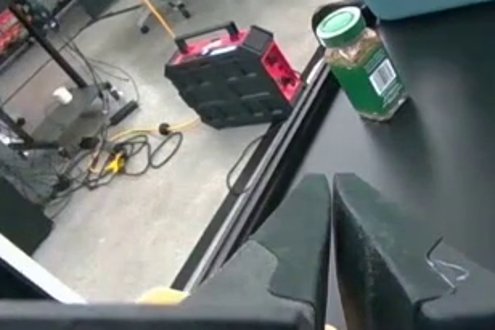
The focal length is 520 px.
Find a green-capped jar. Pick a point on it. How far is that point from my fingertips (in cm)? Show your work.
Where the fingertips would meet: at (330, 194), depth ≈ 11.0 cm
Green-capped jar: at (359, 60), depth ≈ 47.0 cm
Forward = object depth - fingertip depth = 47.0 - 11.0 = 36.0 cm
Right of the fingertips ≈ 5.9 cm
Down from the fingertips ≈ -5.7 cm
Straight-line distance = √(forward² + right² + down²) = √(36.0² + 5.9² + (-5.7)²) = 36.9 cm
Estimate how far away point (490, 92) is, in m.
0.463
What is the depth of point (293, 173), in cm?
52.5
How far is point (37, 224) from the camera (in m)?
2.633
